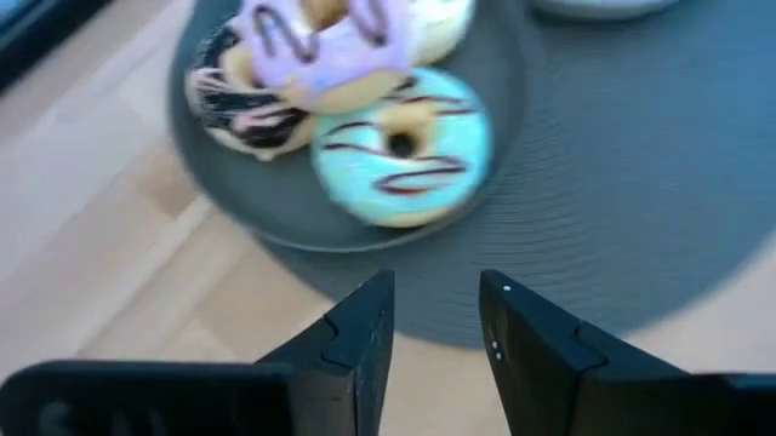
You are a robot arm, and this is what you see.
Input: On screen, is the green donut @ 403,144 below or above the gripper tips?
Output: Above.
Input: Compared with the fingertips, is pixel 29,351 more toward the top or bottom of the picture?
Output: Bottom.
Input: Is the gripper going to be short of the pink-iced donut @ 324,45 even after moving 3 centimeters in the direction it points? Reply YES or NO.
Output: YES.
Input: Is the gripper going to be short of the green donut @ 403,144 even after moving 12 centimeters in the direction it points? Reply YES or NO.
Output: NO.
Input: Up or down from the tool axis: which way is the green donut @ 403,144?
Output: Up.
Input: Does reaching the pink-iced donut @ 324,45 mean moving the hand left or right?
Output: Left!
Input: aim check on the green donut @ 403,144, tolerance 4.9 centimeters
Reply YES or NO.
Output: YES.
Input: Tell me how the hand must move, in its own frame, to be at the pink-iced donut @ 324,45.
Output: 3.6 centimeters left; 6.8 centimeters up; 6.9 centimeters forward.
